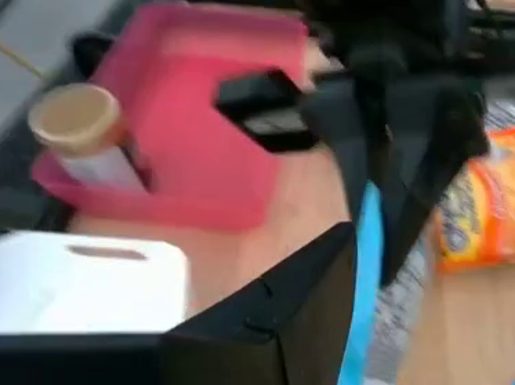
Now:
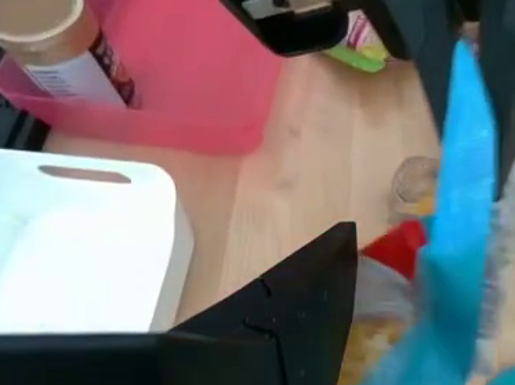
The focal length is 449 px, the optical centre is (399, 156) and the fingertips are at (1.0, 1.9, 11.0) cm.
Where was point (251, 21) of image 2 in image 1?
[253, 134]
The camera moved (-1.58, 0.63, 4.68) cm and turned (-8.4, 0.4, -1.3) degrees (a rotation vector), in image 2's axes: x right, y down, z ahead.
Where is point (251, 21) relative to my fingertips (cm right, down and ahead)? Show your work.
Same point in image 1: (253, 134)
Lens distortion: small
With the camera's turn undone = (253, 134) rotated by (8.4, -0.4, 1.3) degrees = (248, 63)
Parallax in y = 63 - 21 = 42 px
Pixels from centre = 63 - 156 = -93 px
Depth = (focal length * move down - pixels from centre * move ahead) / parallax = (449 * 0.63 - (-93) * 4.68) / 42 = (282.87 - (-435.24)) / 42 = 718.11 / 42 = 17.1 cm
Right of the camera = (x - centre x) * depth / focal length = (251 - 399) * 17.1 / 449 = -5.6 cm
Down from the camera = (y - centre y) * depth / focal length = (21 - 156) * 17.1 / 449 = -5.1 cm
From the fingertips = (right, down, depth) - fingertips = (-5.6, -5.1, 17.1) - (1.0, 1.9, 11.0) = (-6.6, -7.0, 6.1) cm
Between the fingers? no
